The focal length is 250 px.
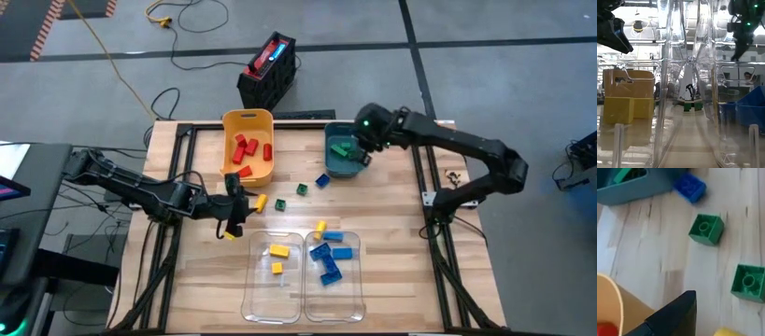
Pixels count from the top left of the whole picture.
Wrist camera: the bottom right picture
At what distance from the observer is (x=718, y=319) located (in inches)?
10.66

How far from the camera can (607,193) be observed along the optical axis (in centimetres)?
42.8

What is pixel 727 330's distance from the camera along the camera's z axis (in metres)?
0.235

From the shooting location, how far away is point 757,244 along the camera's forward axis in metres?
0.286

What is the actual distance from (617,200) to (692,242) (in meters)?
0.179

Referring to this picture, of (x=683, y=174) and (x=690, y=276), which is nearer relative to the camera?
(x=690, y=276)

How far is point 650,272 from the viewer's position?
0.356 meters

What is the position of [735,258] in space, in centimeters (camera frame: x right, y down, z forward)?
(6.5, 0.8, 29.3)

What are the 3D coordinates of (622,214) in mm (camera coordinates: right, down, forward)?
(-97, -64, 452)

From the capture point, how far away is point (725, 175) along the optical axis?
366mm

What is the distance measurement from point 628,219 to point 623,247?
0.179 feet

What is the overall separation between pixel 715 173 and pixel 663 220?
4.20 inches

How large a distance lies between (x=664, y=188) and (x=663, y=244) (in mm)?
90

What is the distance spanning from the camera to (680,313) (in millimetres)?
82

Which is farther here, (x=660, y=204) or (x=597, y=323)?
(x=660, y=204)

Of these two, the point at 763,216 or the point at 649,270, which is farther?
the point at 649,270

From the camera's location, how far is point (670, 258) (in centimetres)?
34.9
